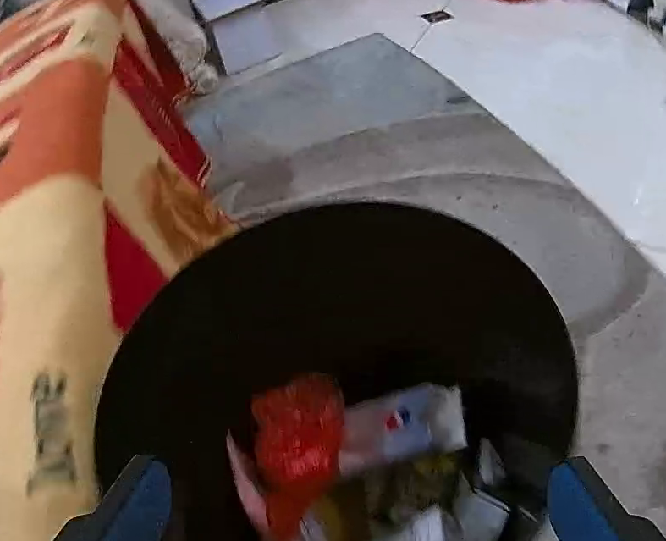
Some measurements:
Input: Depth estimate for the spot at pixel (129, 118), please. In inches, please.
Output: Close to 20.8 inches.
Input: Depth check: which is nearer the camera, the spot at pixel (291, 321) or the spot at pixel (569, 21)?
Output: The spot at pixel (291, 321) is closest.
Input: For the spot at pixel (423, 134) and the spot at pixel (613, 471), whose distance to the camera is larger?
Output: Probably the spot at pixel (423, 134).
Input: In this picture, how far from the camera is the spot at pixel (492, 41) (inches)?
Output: 51.4 inches, roughly.
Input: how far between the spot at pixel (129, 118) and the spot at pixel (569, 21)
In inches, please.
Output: 54.0 inches
